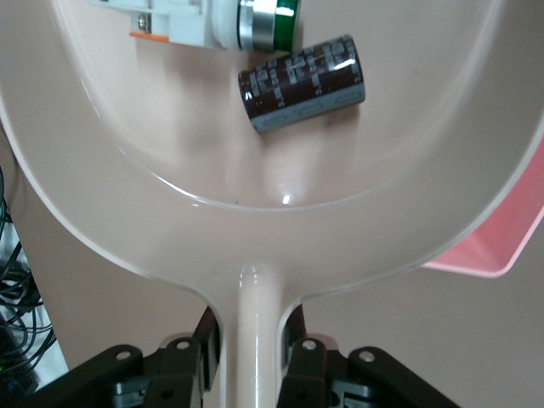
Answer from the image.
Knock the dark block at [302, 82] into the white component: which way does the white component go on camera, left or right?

Left.

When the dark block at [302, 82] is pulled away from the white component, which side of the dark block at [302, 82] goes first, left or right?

Right.

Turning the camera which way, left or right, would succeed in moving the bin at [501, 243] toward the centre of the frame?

Right.

